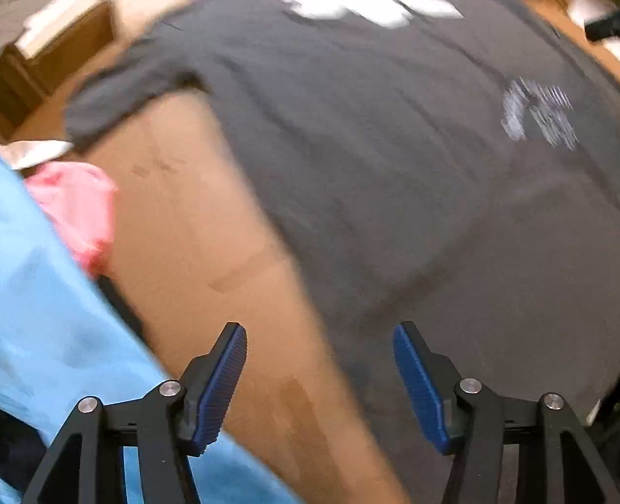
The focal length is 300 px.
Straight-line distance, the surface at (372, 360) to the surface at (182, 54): 0.378 m.
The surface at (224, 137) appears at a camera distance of 0.225 m.
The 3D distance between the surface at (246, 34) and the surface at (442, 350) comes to 0.371 m.
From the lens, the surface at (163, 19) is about 0.340 m away.
